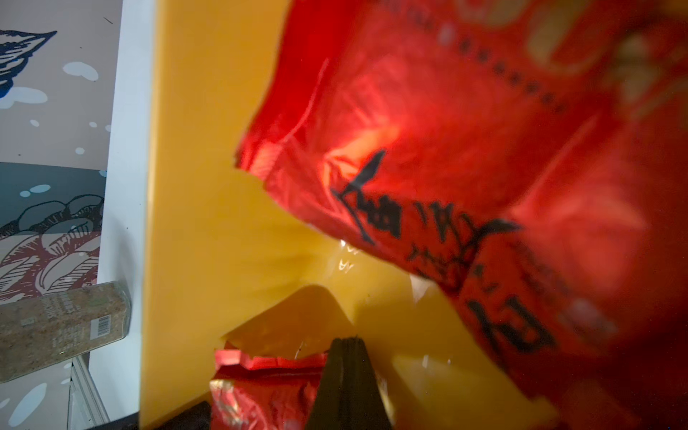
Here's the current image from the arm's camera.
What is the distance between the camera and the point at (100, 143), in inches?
Estimated at 12.1 inches.
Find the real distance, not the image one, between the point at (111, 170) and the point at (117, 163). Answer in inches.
About 0.8 inches.
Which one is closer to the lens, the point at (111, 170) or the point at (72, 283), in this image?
The point at (111, 170), by the look of it.
